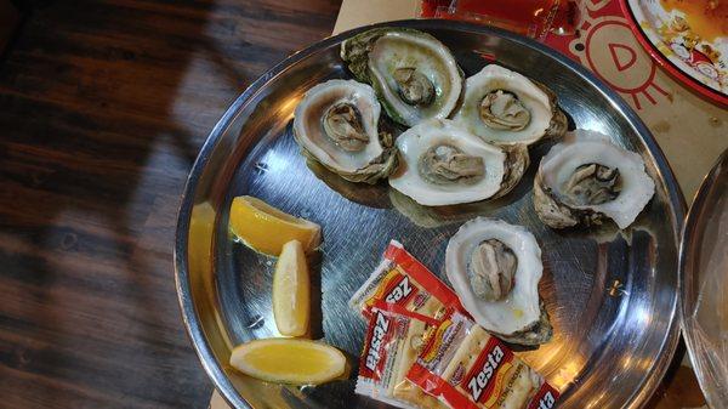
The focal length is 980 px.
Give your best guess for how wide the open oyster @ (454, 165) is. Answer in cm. 5.7
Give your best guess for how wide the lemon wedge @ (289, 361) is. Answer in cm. 3.0
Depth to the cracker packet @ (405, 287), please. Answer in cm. 69.2
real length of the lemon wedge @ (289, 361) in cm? 7.8
